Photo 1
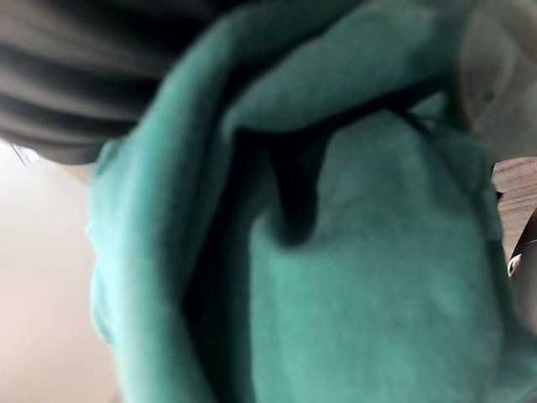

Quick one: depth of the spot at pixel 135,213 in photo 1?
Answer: It's 4.5 centimeters away.
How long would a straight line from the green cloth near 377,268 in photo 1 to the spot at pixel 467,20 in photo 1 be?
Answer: Approximately 7.6 centimeters.
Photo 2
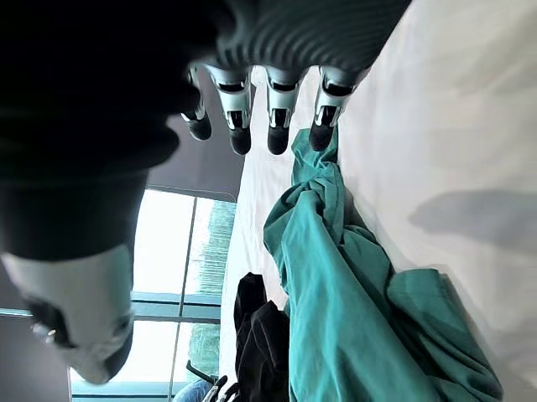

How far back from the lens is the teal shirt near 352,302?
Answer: 19.1 centimeters from the camera.
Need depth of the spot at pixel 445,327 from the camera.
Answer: 15.9 centimeters.
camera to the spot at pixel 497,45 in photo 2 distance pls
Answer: Its depth is about 15.1 centimeters.
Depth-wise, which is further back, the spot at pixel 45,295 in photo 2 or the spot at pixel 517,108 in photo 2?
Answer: The more distant is the spot at pixel 517,108 in photo 2.
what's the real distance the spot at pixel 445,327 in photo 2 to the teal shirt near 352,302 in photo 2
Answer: Estimated: 5.7 centimeters.
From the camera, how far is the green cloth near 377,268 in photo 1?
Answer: Its depth is about 4.8 centimeters.
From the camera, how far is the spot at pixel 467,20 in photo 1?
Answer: Estimated at 6.9 centimeters.
